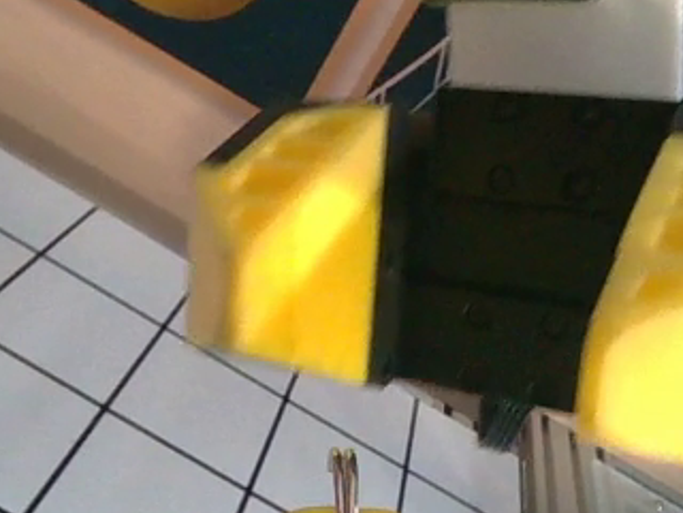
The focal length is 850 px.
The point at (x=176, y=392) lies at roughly 0.550 m from the camera.
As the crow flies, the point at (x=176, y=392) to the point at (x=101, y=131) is 0.294 m.
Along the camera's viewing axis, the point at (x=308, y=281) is 0.143 m out.
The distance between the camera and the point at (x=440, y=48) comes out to 0.665 m.
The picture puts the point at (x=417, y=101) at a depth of 0.686 m.
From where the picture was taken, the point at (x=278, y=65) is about 0.692 m away.
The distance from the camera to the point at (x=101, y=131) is 0.739 m.
